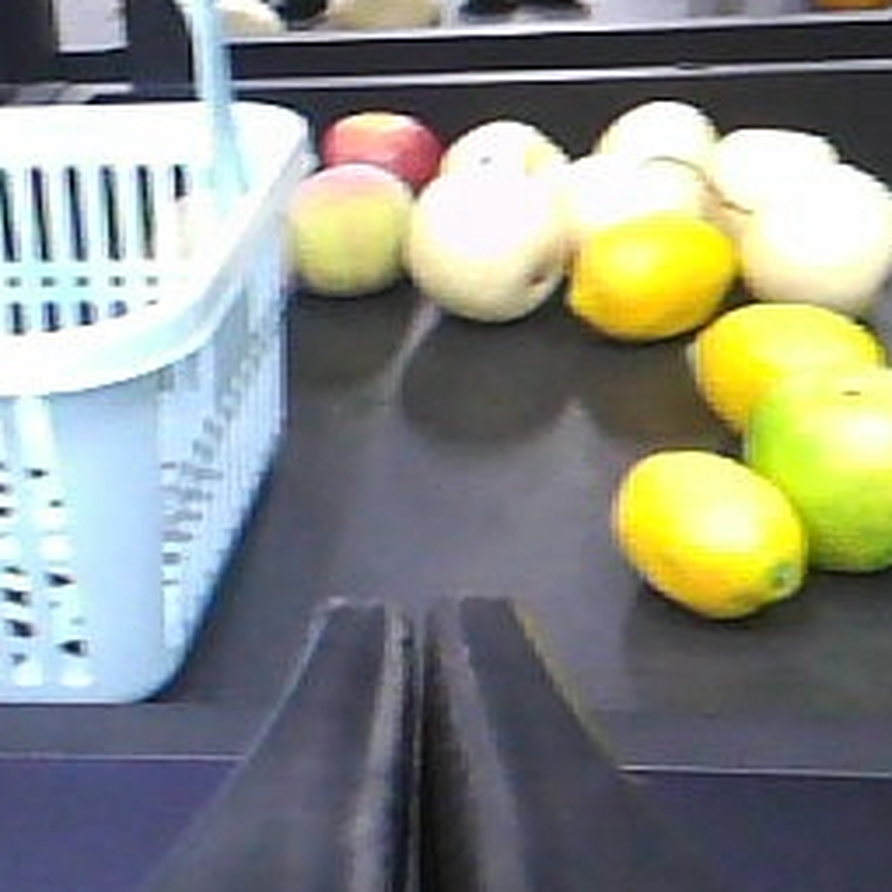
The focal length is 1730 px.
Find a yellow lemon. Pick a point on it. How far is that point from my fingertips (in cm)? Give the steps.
Where the fingertips would meet: at (410, 733), depth: about 12.0 cm
Yellow lemon: at (750, 348), depth: about 74.0 cm
Forward = object depth - fingertip depth = 74.0 - 12.0 = 62.0 cm
Right of the fingertips: about 14.6 cm
Down from the fingertips: about -1.0 cm
Total distance = sqrt(forward^2 + right^2 + down^2) = sqrt(62.0^2 + 14.6^2 + (-1.0)^2) = 63.7 cm
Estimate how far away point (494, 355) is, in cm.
87.5
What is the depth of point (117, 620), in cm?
57.6
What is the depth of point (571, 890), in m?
0.080
